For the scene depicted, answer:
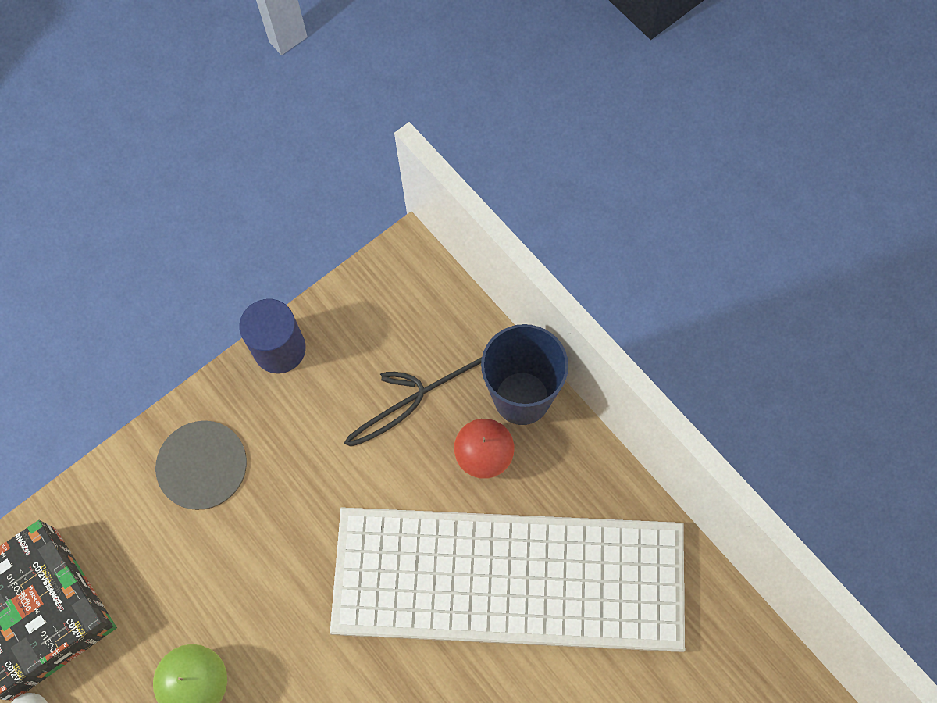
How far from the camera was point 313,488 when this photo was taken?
123.7 cm

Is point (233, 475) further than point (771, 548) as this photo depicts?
Yes

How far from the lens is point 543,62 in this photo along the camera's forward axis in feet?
7.86

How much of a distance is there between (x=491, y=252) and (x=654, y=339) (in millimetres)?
1057

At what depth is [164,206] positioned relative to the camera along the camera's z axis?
7.551ft

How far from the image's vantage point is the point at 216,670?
112.7cm

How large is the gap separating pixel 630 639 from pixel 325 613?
311 millimetres

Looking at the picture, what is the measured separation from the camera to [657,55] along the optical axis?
2.40 metres

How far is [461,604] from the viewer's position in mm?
1176

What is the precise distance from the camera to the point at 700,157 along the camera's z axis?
2313mm

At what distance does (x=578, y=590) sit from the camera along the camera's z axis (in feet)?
3.87

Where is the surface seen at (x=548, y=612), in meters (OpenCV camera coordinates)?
(0.081, 0.263, 1.172)

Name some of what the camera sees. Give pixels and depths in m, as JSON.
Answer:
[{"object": "keyboard", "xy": [510, 579], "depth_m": 1.185}, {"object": "coaster", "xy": [201, 465], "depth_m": 1.243}]

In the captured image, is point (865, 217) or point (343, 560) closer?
point (343, 560)

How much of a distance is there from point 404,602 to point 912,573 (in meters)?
1.21

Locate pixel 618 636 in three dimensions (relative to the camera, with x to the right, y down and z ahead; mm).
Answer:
(150, 286, 1162)

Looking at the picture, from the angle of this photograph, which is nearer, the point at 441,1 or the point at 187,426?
the point at 187,426

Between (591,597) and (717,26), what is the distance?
159.5cm
